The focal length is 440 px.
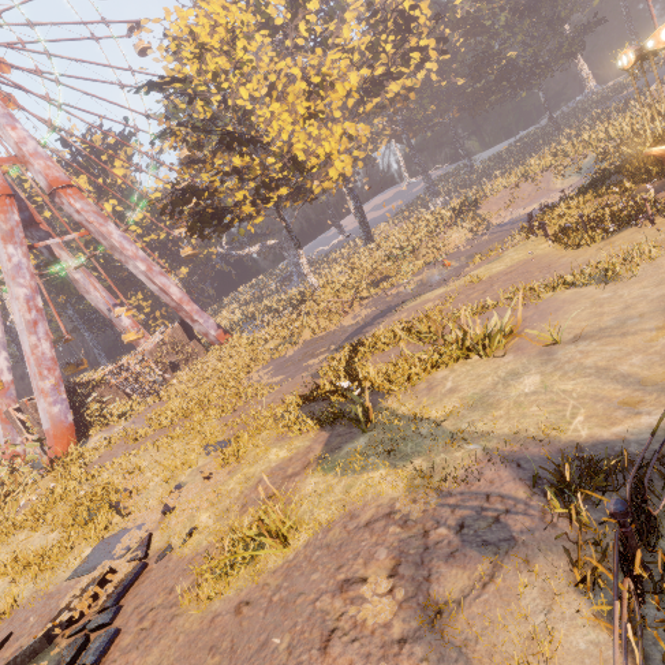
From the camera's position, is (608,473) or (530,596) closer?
(530,596)

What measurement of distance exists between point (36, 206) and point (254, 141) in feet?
137

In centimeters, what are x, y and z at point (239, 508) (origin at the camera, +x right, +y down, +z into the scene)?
(-199, 376, 891)

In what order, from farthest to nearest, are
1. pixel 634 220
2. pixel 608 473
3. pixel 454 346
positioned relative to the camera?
pixel 634 220, pixel 454 346, pixel 608 473

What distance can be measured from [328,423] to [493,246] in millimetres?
19597

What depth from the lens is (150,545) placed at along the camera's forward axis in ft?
30.2

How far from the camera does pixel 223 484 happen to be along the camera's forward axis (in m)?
9.64

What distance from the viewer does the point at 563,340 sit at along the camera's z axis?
9.40m

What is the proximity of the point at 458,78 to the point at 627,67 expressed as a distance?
49487mm

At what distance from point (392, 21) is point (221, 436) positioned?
40116 millimetres

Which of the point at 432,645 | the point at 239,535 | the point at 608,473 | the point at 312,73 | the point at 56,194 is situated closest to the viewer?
the point at 432,645

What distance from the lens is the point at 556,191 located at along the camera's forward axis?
108 feet

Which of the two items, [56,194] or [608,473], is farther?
[56,194]

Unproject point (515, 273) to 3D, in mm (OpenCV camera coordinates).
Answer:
(6260, -1959, 16039)

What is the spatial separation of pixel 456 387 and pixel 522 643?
5956 mm

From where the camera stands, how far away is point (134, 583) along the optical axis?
7.98m

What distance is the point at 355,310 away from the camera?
27.4 meters

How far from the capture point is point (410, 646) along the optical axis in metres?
4.17

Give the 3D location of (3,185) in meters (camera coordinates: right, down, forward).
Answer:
(-20.18, -8.96, 25.56)

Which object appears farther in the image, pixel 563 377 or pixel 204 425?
pixel 204 425

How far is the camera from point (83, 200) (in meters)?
29.4

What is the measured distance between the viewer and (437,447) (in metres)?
7.47

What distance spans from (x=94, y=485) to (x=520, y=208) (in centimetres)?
3261
